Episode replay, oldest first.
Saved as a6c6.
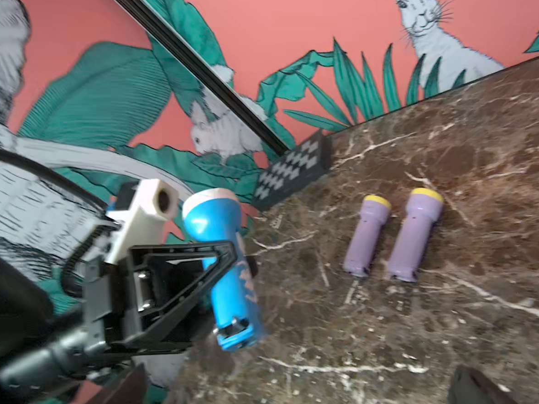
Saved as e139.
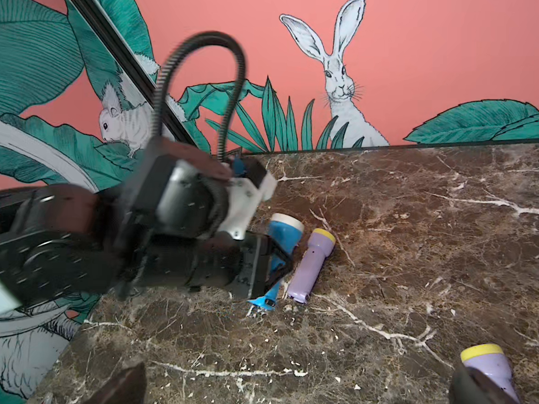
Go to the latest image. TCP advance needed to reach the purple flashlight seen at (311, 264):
36 cm
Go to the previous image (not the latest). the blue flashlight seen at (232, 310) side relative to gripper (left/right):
left
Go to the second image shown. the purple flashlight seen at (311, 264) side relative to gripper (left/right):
right
